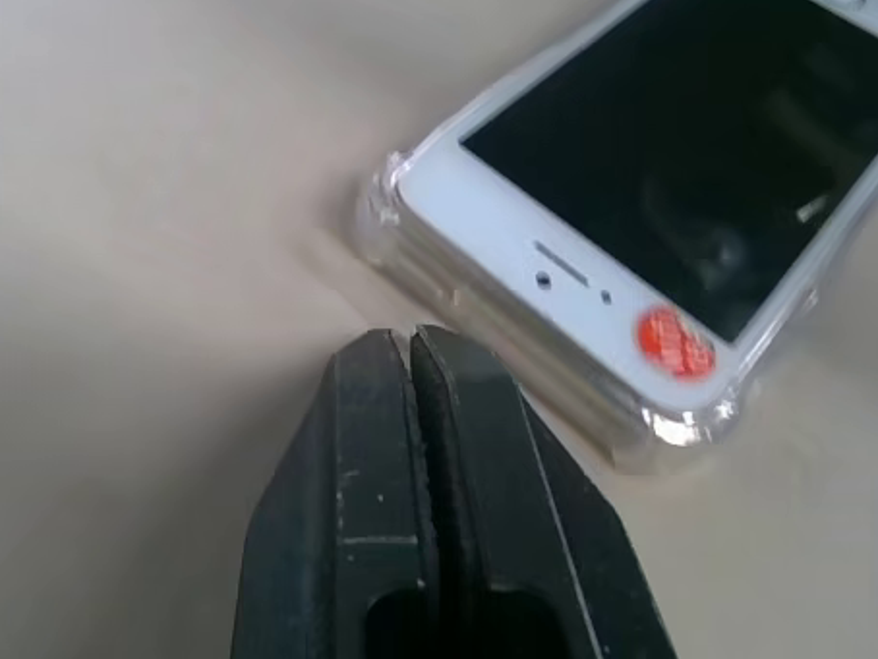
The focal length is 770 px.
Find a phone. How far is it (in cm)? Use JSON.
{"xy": [635, 273], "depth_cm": 11.0}
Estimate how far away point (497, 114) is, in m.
0.121
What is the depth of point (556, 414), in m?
0.108
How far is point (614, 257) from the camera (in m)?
0.111
